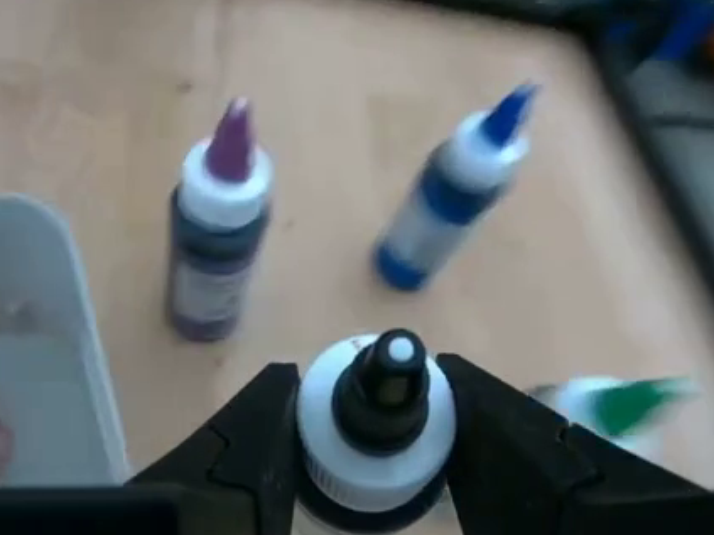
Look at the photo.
Which is the more faraway one, the blue bottle at x=448, y=196 or the purple bottle at x=215, y=230?
the blue bottle

Depth estimate for the dark cap at x=380, y=407, please. Use inches. No need to be exact.
around 3 in

Compute the depth of the point at x=223, y=279 in camera coordinates. Use inches. No need to be exact.
around 8 in

Say which is nearer to the lens: the point at x=601, y=64 or the point at x=525, y=402.
the point at x=525, y=402

Any idea how far the blue bottle at x=448, y=196 is from the purple bottle at x=215, y=230 in inches? No need to be exact.
around 4 in

Please tell me the depth of the point at x=4, y=174 as seen from the camera. Use inches. No need to be exact.
around 10 in

Relative to the point at x=80, y=377, how far back does the point at x=137, y=86 sit in inches? No need to be exact.
around 4 in

